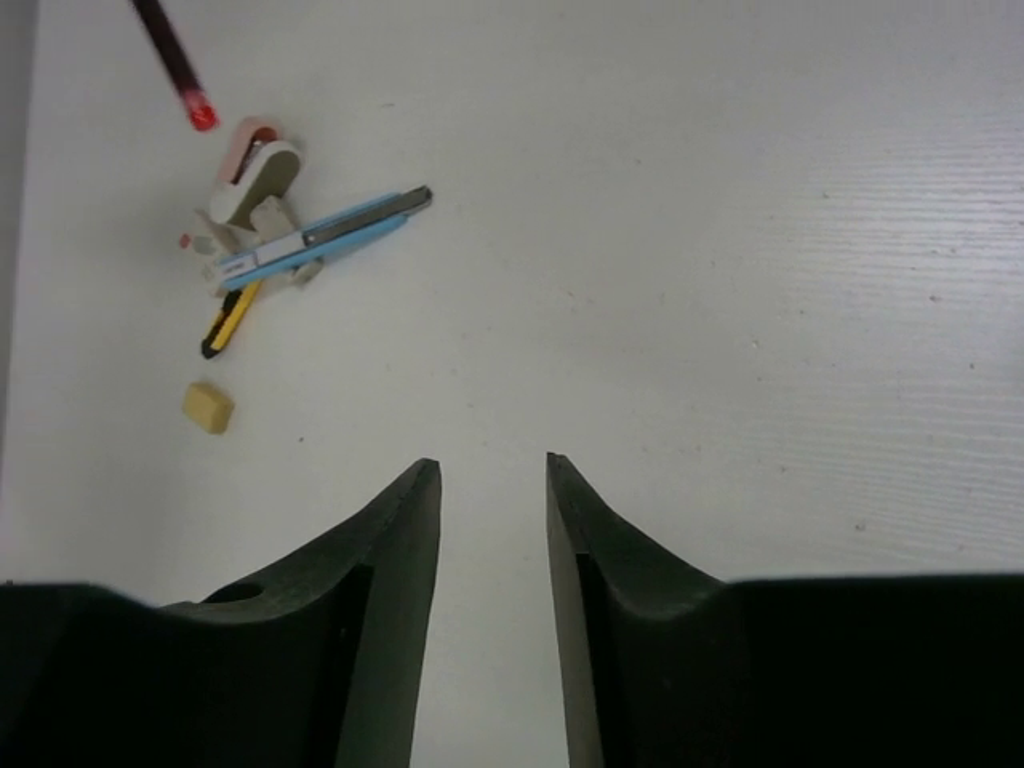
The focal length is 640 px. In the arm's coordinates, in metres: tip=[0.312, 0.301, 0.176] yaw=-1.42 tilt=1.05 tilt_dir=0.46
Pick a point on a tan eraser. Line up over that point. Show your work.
Tan eraser: pixel (208, 407)
Going straight down, the gripper lands at: (664, 457)
Gap right in the image ~ -0.288 m
Gap up in the image ~ 0.035 m
Image right, in the arm's axes = (cos(yaw), sin(yaw)) = (cos(-1.42), sin(-1.42)) = (0.150, -0.989)
Image up, in the arm's axes = (-sin(yaw), cos(yaw)) = (0.989, 0.150)
Move = gap right * image right + gap up * image up = -0.288 * (0.150, -0.989) + 0.035 * (0.989, 0.150) = (-0.009, 0.290) m
Goal = tip + move = (0.312, 0.301) + (-0.009, 0.290) = (0.303, 0.591) m
Distance to move = sqrt((-0.009)**2 + 0.290**2) = 0.290 m
Lined up before the move (within 0.02 m)? 0.290 >= 0.02, so no
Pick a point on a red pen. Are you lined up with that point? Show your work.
Red pen: pixel (183, 64)
Going straight down, the gripper lands at: (664, 457)
Gap right in the image ~ -0.124 m
Gap up in the image ~ 0.141 m
Image right, in the arm's axes = (cos(yaw), sin(yaw)) = (cos(-1.42), sin(-1.42)) = (0.150, -0.989)
Image up, in the arm's axes = (-sin(yaw), cos(yaw)) = (0.989, 0.150)
Move = gap right * image right + gap up * image up = -0.124 * (0.150, -0.989) + 0.141 * (0.989, 0.150) = (0.121, 0.144) m
Goal = tip + move = (0.312, 0.301) + (0.121, 0.144) = (0.433, 0.445) m
Distance to move = sqrt(0.121**2 + 0.144**2) = 0.188 m
Lined up (within 0.02 m)? 0.188 >= 0.02, so no
